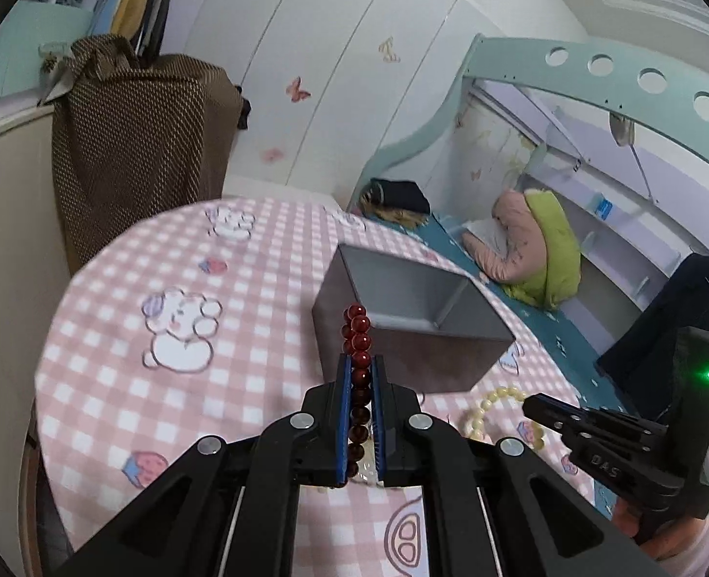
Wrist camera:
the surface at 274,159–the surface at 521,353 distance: 1409 millimeters
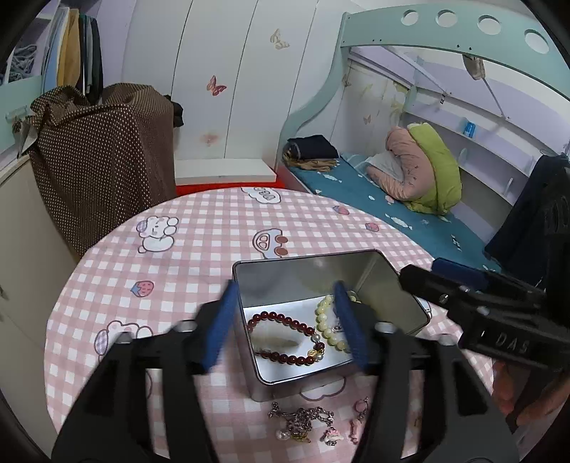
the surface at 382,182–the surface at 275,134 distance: 808 millimeters
